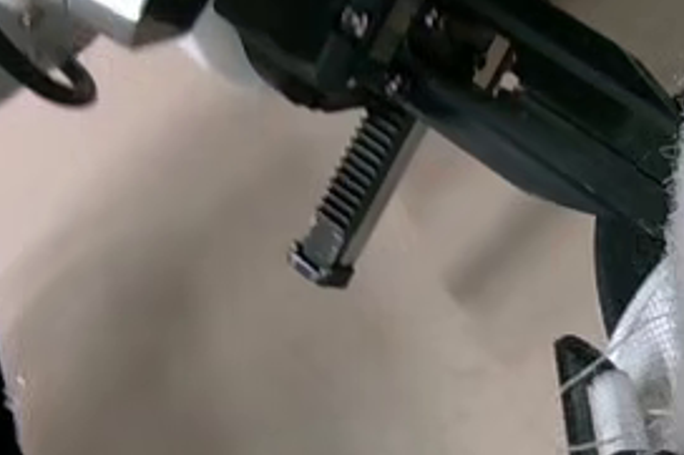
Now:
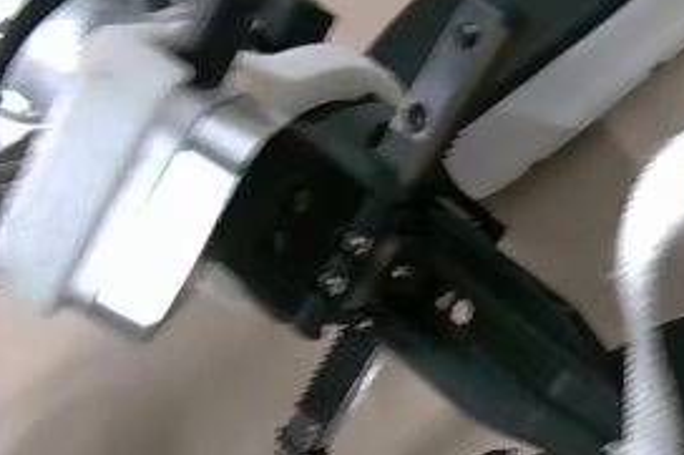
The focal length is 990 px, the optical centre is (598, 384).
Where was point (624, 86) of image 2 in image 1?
out of view
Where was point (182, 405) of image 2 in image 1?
[194, 256]
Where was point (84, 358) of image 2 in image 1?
[83, 221]
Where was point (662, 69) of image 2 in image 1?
out of view
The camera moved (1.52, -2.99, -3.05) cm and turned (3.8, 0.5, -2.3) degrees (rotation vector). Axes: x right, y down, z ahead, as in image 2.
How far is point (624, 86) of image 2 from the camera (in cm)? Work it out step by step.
Same point in image 1: out of view, so can't triangulate
Estimated depth ≈ 27.9 cm
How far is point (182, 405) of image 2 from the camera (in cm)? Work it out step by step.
Same point in image 1: (194, 256)
Lens distortion: small
Corrected for the turn = (194, 256) rotated by (-3.8, -0.5, 2.3) degrees = (191, 306)
Parallax in y = 306 − 405 = -99 px
Pixels from centre = 306 − 384 = -78 px
Depth = (focal length × move down − pixels from centre × move ahead) ÷ parallax = (990 × (-2.99) − (-78) × (-3.05)) ÷ (-99) = (-2960.1 − 237.9) ÷ (-99) = -3198 ÷ (-99) = 32.3 cm
